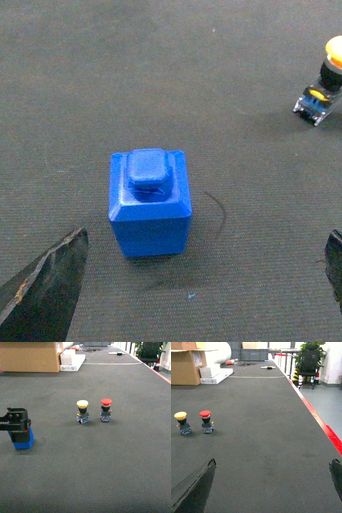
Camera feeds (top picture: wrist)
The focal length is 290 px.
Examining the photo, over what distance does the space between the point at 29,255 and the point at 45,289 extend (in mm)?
156

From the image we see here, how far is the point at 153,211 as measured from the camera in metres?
0.16

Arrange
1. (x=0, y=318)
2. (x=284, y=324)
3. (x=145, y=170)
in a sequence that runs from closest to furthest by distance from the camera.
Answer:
(x=0, y=318)
(x=145, y=170)
(x=284, y=324)

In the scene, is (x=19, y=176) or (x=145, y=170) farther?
(x=19, y=176)

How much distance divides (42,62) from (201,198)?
254mm

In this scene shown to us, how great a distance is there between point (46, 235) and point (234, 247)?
0.15 m

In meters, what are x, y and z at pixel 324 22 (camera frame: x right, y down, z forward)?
(0.232, -0.225, 0.429)

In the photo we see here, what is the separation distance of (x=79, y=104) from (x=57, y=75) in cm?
5.7

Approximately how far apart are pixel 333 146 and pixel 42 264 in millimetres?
288

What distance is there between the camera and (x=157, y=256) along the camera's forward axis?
0.22m

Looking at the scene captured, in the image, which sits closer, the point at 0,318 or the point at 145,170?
the point at 0,318

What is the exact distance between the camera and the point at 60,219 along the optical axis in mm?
231

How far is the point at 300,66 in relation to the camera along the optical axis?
359mm

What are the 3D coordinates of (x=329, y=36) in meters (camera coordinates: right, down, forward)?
(0.228, -0.194, 0.406)

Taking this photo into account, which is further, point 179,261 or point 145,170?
point 179,261

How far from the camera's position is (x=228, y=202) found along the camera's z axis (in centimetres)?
24.3

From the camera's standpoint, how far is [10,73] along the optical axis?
333mm

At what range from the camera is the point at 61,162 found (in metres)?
0.26

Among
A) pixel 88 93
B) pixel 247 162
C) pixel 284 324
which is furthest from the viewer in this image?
pixel 88 93

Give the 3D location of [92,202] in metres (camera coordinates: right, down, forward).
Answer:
(-0.065, 0.026, 0.241)

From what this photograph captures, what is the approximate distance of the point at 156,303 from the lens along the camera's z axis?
0.20 meters

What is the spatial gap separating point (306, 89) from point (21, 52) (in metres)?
0.33

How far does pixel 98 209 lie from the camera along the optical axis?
0.24m
